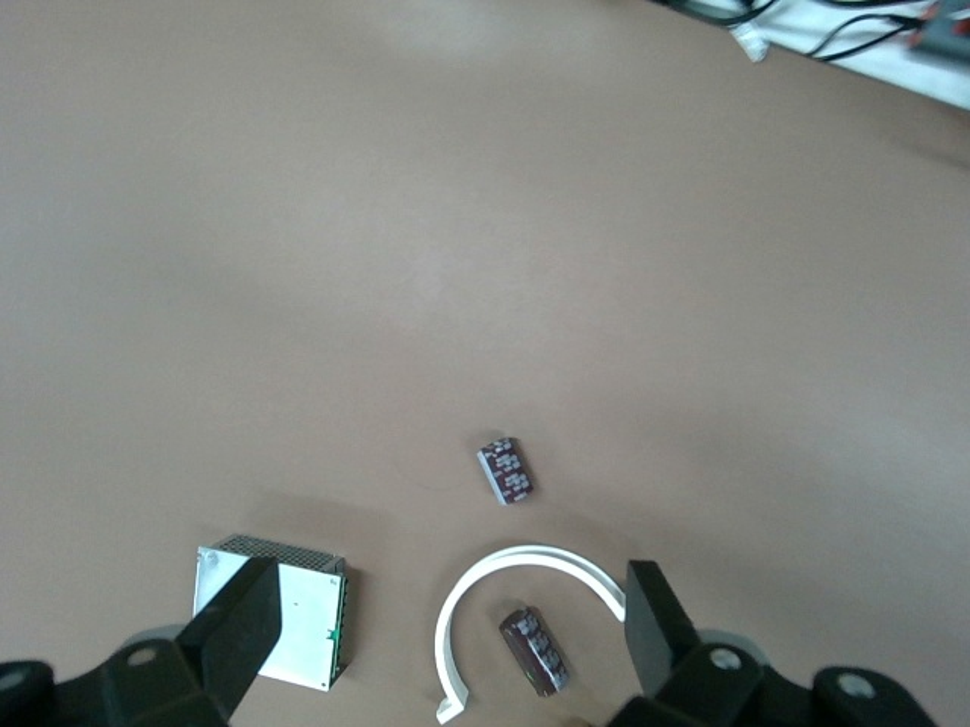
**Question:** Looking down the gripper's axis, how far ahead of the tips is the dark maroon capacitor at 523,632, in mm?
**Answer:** The dark maroon capacitor at 523,632: 275 mm.

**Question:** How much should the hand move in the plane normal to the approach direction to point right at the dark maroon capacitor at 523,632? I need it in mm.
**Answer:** It's 36 mm right and 166 mm down.

